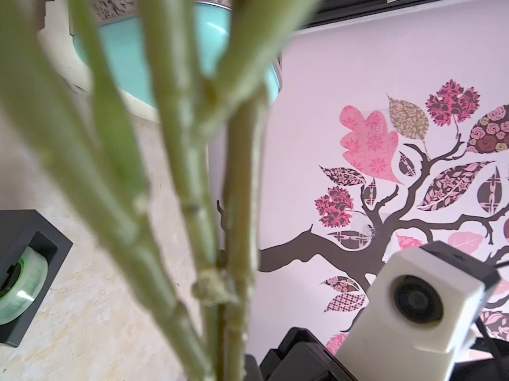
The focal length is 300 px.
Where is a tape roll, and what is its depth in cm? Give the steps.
Location: (26, 278)
Edge pixels: (4, 282), (34, 299)
Size in pixels = sqrt((34 - 4)**2 + (299 - 282)**2) = 34 px
True size ~ 2.1 cm
Distance from the camera = focal length * true size / size in pixels = 300 * 2.1 / 34 = 18.5 cm
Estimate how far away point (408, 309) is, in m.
0.133
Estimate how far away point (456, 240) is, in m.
0.580
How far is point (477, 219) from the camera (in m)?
0.567
